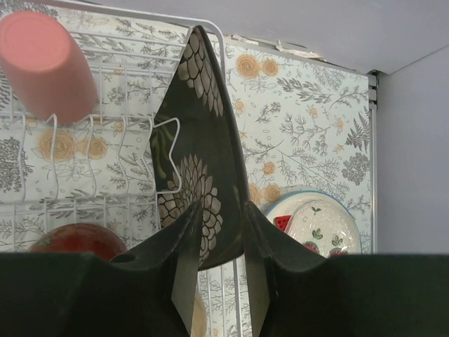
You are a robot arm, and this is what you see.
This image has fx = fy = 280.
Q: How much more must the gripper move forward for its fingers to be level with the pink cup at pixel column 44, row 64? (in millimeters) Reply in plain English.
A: The axial distance from the jaws to the pink cup at pixel column 44, row 64 is 122 mm.
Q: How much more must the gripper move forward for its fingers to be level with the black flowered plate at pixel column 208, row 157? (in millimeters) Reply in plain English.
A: The axial distance from the jaws to the black flowered plate at pixel column 208, row 157 is 72 mm.
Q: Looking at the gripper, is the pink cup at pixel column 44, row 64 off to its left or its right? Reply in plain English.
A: From the hand's current position, the pink cup at pixel column 44, row 64 is to the left.
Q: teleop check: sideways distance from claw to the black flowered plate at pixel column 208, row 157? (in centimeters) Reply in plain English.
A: Measured sideways from the fingers, the position of the black flowered plate at pixel column 208, row 157 is 1.3 cm left.
